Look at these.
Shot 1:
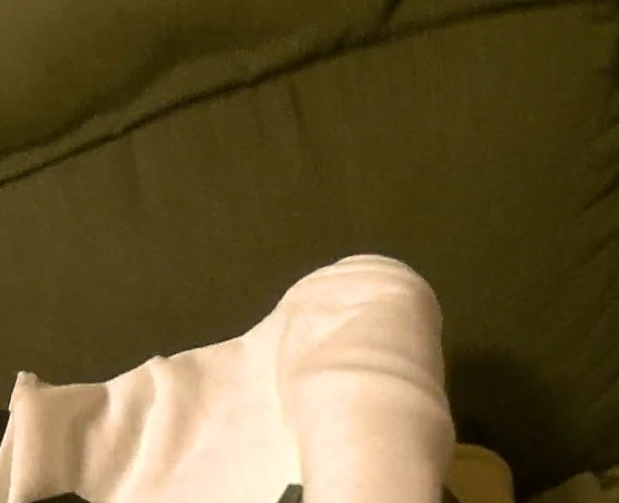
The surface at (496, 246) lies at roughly 31.2 cm from the camera.
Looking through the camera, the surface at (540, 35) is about 30.8 cm away.
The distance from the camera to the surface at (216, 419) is 18.8 cm.
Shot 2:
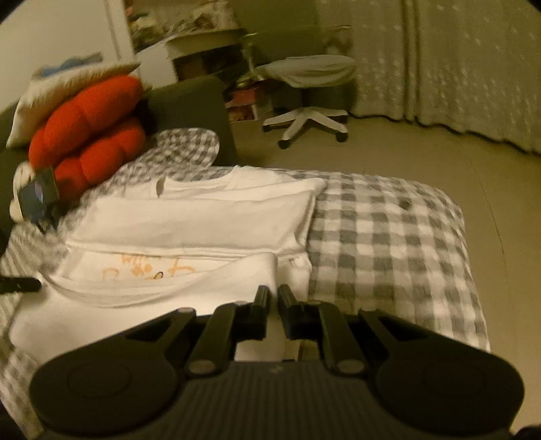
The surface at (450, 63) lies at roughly 103.8 cm from the camera.
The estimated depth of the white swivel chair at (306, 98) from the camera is 142.6 cm.
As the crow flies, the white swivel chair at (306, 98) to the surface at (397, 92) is 63.7 cm.
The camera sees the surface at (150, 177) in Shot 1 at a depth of 36.8 cm.
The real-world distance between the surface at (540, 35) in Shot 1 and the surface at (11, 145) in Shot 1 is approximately 36.6 cm.
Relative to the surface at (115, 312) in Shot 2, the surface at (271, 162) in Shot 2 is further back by 107.4 cm.
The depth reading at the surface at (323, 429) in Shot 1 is 13.5 cm.
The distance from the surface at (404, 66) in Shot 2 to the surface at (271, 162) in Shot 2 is 112.8 cm.
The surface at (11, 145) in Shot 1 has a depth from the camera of 41.9 cm.
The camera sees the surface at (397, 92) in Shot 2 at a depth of 135.8 cm.
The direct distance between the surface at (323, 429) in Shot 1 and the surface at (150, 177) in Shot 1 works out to 26.9 cm.
